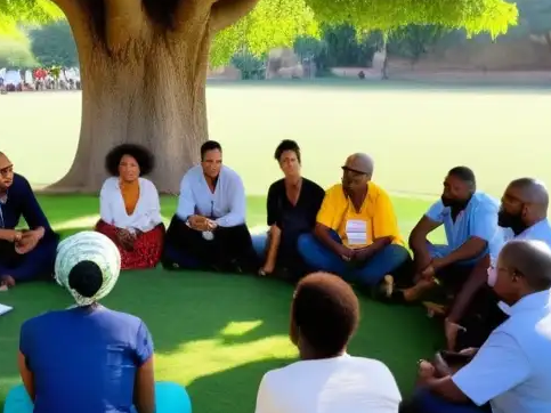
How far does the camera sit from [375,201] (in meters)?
7.55

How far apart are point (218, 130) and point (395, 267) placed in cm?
1850

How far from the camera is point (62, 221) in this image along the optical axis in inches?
415

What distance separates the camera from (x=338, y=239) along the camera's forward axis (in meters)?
7.60

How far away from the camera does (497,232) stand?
6677mm

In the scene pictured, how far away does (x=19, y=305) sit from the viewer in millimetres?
7057

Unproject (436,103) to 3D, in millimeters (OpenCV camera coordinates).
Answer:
(6711, -4335, 36690)

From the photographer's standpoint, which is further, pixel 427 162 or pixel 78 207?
pixel 427 162

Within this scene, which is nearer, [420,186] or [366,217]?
[366,217]

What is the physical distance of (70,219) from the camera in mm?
10728

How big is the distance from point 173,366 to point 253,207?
20.9ft

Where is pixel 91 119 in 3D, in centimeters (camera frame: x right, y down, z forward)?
(-278, -132, 1275)

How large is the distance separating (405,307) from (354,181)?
1.15 metres

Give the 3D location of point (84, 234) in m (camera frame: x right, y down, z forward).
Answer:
(-0.90, 0.13, 3.96)

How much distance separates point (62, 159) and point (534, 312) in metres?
16.8

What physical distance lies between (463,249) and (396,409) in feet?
11.9

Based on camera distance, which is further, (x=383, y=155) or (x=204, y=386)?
(x=383, y=155)

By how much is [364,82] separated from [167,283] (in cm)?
5254

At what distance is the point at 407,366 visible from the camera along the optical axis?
6078 millimetres

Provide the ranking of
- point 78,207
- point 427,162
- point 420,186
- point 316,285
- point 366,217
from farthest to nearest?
1. point 427,162
2. point 420,186
3. point 78,207
4. point 366,217
5. point 316,285

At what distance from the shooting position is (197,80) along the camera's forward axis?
12955 mm

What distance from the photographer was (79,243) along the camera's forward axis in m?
3.85

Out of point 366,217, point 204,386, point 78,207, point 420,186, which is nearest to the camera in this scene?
point 204,386
